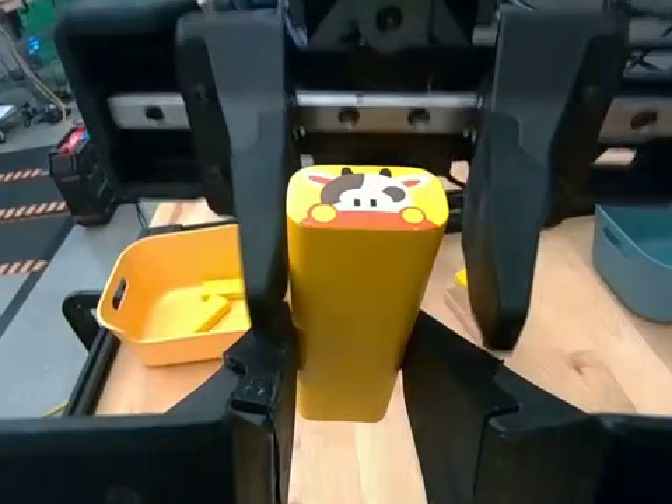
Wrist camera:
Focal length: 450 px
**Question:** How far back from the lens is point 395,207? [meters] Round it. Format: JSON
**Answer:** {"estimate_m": 0.08}

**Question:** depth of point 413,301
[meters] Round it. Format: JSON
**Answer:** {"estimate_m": 0.09}

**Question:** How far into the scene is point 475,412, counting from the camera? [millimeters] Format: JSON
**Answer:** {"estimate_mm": 71}

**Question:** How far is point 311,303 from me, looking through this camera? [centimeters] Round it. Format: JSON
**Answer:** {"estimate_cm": 9}

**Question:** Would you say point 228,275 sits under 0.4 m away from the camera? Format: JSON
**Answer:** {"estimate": false}

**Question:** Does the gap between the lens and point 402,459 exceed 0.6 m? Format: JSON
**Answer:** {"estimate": false}

